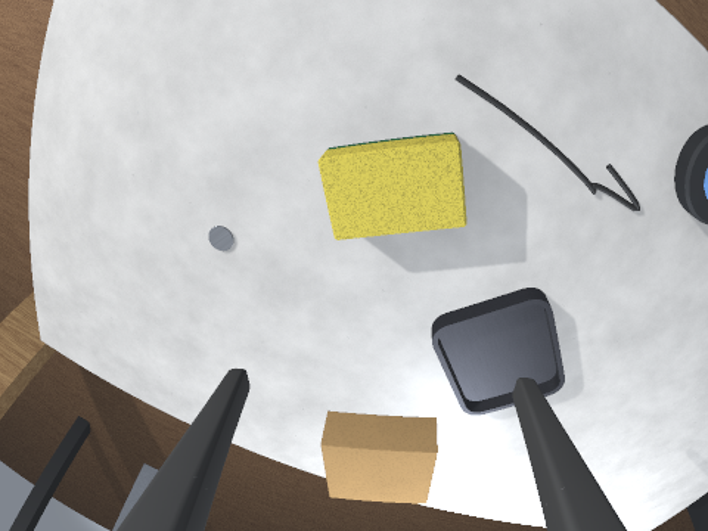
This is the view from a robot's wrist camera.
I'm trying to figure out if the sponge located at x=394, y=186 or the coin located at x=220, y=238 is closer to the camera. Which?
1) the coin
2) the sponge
2) the sponge
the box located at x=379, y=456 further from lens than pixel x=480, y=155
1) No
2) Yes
2) Yes
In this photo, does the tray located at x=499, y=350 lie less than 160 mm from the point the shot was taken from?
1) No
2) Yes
1) No
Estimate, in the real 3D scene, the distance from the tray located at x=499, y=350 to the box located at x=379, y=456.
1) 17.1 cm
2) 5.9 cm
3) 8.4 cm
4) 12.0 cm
1) 17.1 cm
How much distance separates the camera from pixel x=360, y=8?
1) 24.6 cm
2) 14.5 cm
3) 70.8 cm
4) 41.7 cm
1) 24.6 cm
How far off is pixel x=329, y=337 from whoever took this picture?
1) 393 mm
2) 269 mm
1) 393 mm
